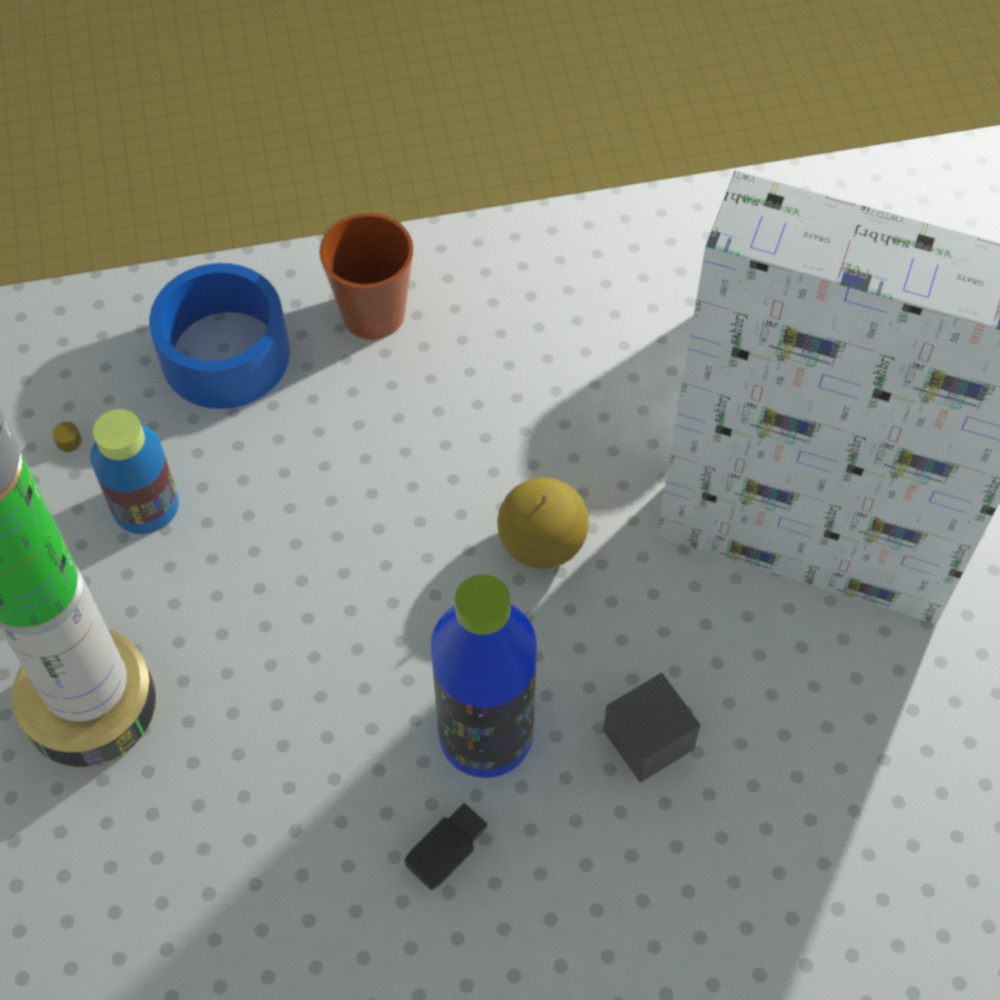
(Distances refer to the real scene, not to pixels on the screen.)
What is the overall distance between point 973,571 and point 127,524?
1.868 ft

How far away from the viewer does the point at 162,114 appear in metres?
2.511

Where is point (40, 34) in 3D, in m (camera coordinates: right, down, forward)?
(-0.712, -0.722, 2.594)

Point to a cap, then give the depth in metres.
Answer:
(66, 436), 1.162 metres

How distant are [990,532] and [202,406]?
554 millimetres

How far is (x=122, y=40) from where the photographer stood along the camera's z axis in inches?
101.85

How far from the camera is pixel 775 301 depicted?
2.888 ft

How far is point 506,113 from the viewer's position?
8.239 feet

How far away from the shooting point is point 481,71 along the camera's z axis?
255.4 cm

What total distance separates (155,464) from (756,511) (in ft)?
1.273

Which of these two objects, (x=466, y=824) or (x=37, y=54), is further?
(x=37, y=54)

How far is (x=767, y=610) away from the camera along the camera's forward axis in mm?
1108

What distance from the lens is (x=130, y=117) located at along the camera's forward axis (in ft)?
8.230

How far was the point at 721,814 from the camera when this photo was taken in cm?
103.8

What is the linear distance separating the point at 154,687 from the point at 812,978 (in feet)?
1.461

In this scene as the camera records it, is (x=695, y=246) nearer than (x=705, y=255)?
No

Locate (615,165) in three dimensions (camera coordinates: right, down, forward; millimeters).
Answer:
(170, -492, 2460)

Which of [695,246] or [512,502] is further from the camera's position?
[695,246]

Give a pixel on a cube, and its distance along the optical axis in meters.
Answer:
[651, 727], 1.022 meters
